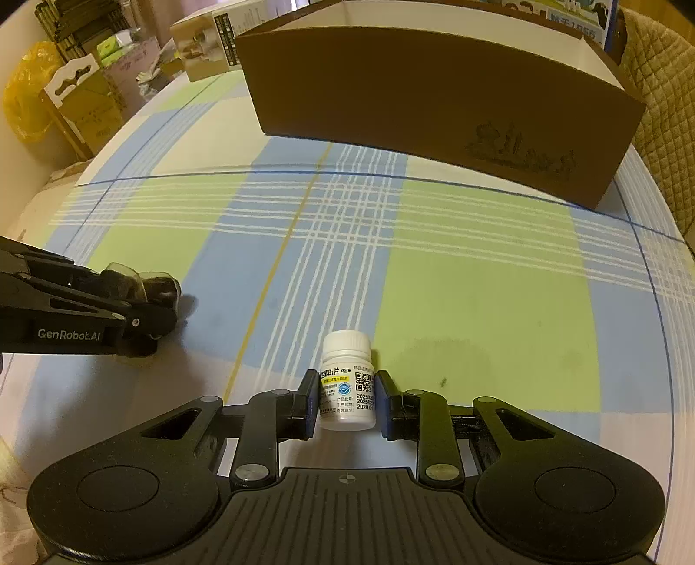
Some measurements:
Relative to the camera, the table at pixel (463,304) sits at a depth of 21 centimeters.
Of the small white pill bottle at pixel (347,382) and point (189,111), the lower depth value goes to the small white pill bottle at pixel (347,382).
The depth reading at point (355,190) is 27 centimeters.
